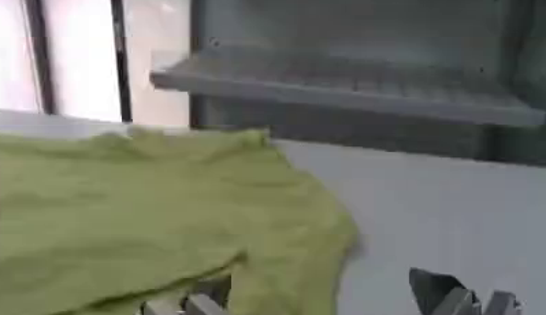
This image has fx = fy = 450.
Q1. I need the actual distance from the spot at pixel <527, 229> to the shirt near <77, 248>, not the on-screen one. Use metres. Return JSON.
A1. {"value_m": 0.335}

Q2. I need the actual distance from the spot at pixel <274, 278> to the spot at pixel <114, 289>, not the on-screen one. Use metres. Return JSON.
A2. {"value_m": 0.092}

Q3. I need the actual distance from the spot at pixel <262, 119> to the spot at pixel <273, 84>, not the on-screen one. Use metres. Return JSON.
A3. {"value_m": 0.411}

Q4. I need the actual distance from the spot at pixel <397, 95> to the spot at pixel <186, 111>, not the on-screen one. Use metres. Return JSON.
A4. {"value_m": 0.932}

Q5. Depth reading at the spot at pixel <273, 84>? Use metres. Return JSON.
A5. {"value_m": 1.046}

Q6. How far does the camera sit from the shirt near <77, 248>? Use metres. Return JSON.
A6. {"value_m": 0.298}

